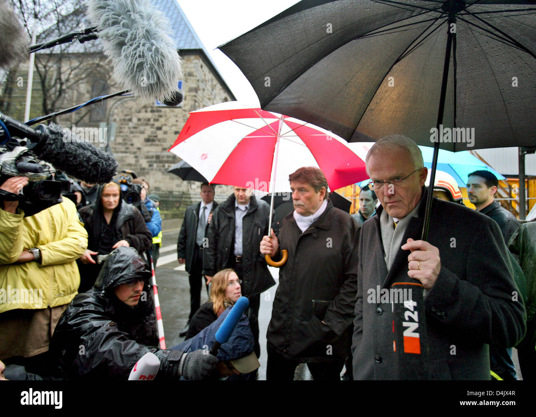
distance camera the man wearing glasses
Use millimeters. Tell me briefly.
Looks like 968 mm.
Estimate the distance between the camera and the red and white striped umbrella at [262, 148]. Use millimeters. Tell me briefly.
Approximately 2243 mm.
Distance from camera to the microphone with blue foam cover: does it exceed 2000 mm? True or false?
false
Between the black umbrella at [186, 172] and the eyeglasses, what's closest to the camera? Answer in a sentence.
The closer one is the eyeglasses.
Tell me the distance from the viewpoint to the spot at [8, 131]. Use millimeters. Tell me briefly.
Approximately 1005 mm.
